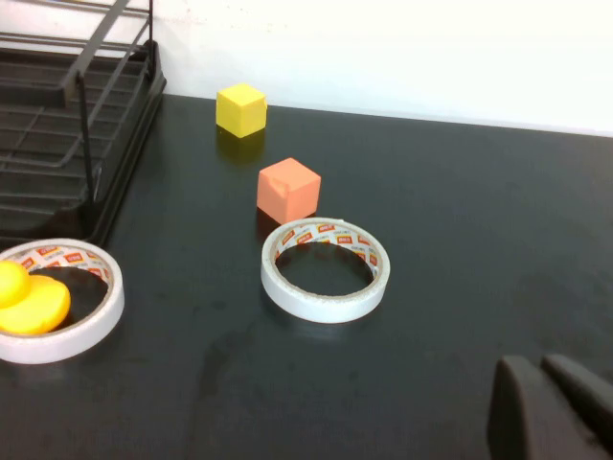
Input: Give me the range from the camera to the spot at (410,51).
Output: 70.0cm
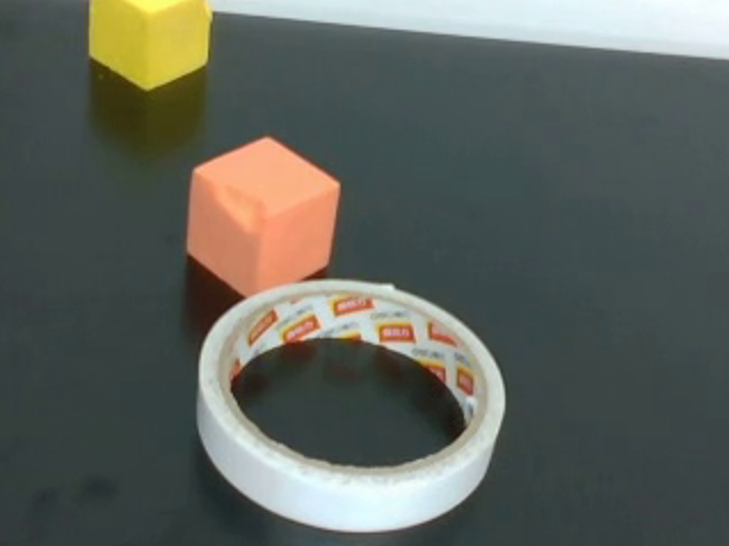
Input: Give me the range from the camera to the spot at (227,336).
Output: 47.4cm
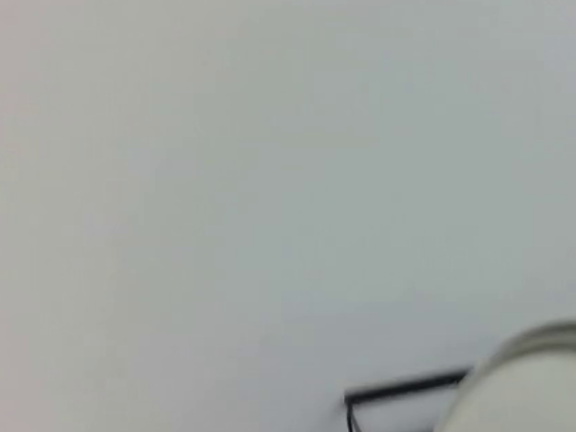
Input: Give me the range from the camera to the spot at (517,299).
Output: 67.5cm
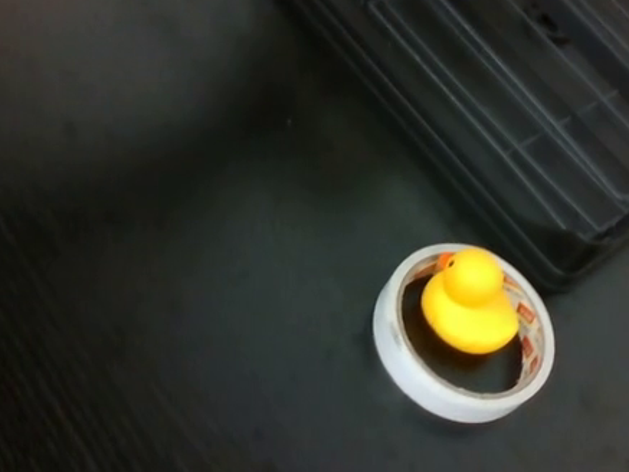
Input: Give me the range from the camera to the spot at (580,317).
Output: 51.9cm
